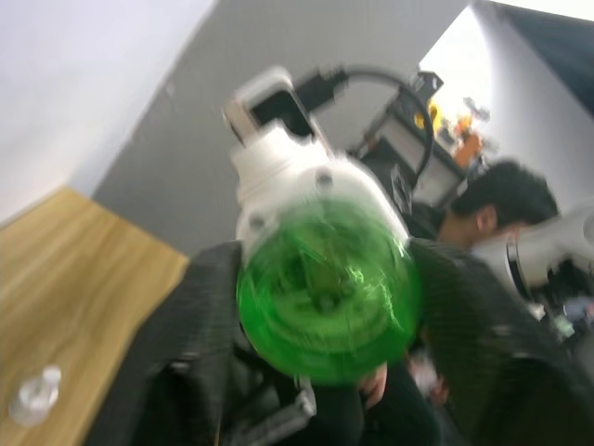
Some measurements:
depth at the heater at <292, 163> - 17 cm
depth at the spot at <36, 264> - 37 cm
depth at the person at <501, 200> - 83 cm
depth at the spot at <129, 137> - 66 cm
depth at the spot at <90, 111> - 40 cm
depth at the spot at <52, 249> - 40 cm
